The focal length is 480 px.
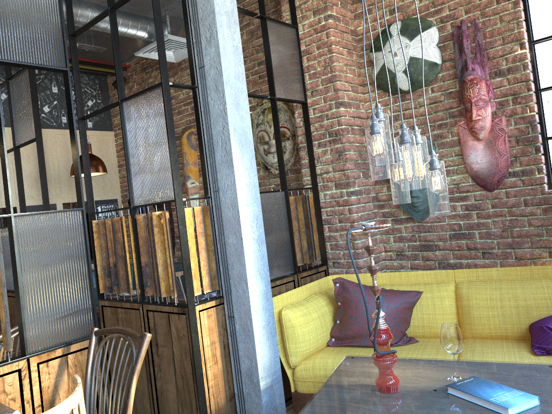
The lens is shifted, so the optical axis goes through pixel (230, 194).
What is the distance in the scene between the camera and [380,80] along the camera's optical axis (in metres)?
3.54

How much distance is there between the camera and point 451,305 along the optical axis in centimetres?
298

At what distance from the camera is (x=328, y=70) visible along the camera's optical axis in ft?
11.6

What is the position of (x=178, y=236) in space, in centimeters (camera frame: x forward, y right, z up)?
(541, -60, -48)

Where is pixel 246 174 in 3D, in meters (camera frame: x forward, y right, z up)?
(2.74, 0.09, 0.12)

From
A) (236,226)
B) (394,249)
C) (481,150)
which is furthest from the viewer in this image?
(394,249)

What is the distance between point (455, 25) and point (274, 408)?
9.03ft

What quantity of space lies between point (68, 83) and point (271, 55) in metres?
1.66

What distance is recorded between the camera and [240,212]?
268cm

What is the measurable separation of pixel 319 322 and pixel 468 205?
4.32ft

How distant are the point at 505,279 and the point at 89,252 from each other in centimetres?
249

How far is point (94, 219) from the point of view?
3.32m

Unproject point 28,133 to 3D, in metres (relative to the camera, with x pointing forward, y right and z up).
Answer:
(3.92, -1.67, 0.51)

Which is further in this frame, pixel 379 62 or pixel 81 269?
pixel 379 62

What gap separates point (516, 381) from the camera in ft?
6.27

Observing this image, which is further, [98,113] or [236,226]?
[98,113]

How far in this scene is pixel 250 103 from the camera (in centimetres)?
455

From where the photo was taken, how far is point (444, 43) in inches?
130

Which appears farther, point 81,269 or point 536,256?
point 536,256

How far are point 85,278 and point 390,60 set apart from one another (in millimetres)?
2586

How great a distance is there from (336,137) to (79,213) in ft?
6.72

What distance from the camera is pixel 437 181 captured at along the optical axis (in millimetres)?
1890

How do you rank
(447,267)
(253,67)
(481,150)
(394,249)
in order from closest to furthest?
(481,150), (447,267), (394,249), (253,67)
